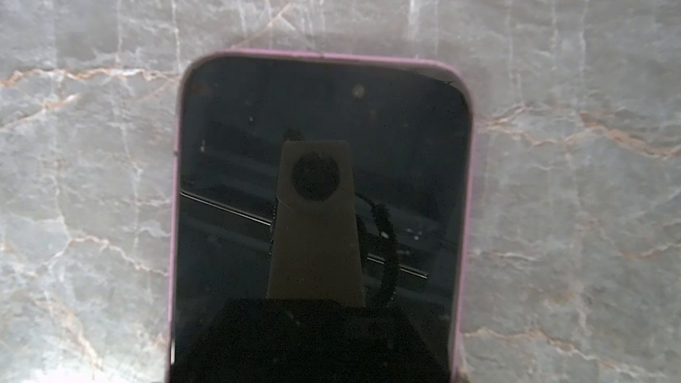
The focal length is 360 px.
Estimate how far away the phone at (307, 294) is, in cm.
9.1
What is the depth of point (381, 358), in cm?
9.1
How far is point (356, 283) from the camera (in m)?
0.091
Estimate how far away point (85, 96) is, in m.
0.096
